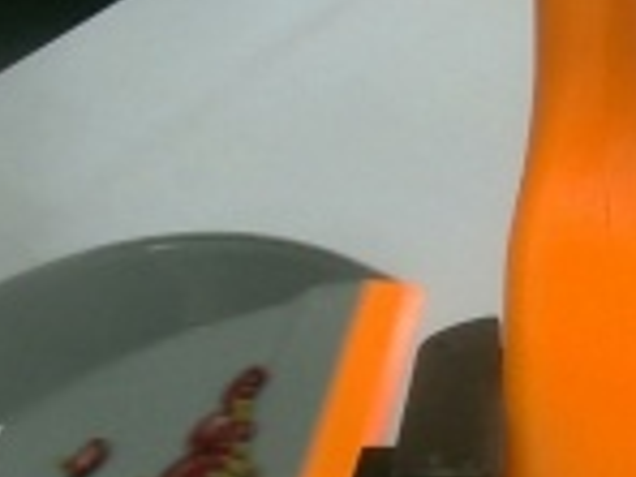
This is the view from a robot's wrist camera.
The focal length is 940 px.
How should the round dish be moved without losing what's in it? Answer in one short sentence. Keep it level and move it slowly so the small pieces don't spill out.
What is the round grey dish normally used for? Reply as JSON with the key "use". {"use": "holding or serving food"}
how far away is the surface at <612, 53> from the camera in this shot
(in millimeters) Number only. 112
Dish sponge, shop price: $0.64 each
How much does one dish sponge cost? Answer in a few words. $0.64
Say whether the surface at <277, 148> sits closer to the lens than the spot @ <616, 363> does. No
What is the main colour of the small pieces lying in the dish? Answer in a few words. Dark red
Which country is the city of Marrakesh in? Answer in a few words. Morocco
